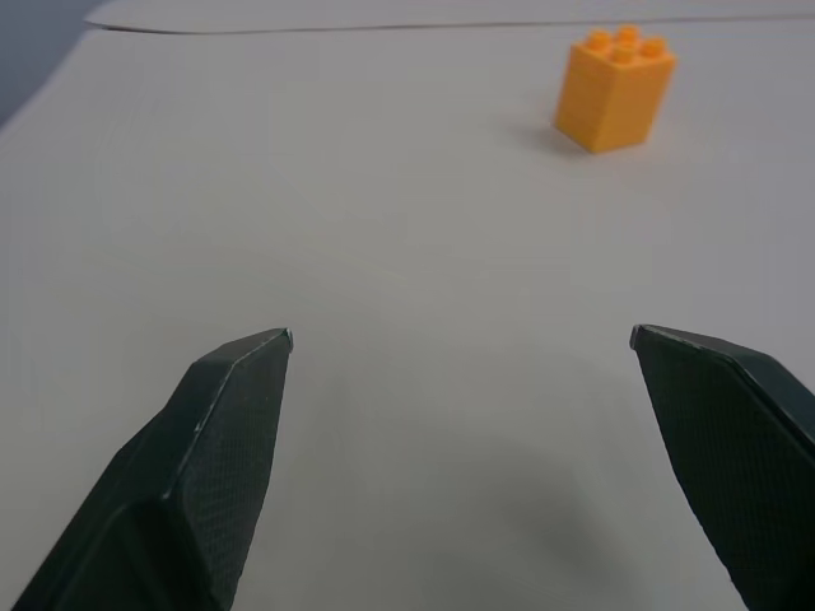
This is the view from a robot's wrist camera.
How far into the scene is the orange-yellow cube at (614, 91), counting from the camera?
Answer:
The orange-yellow cube at (614, 91) is at a depth of 7.4 in.
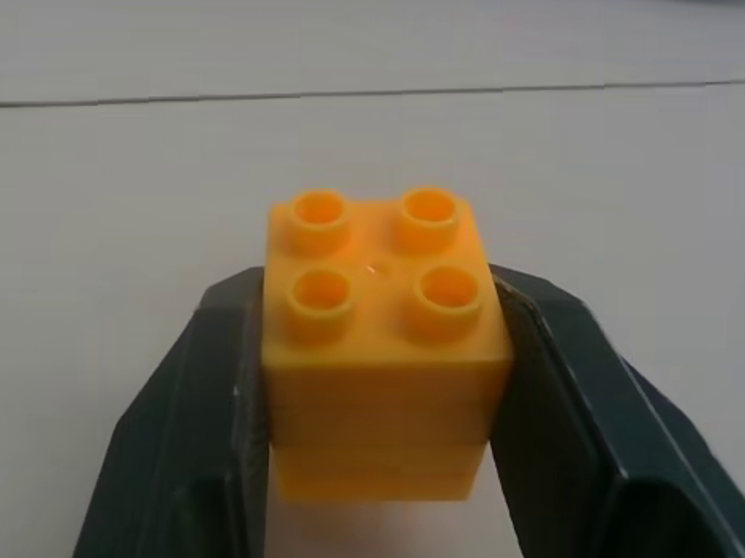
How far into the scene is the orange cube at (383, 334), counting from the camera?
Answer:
The orange cube at (383, 334) is at a depth of 3.0 in.
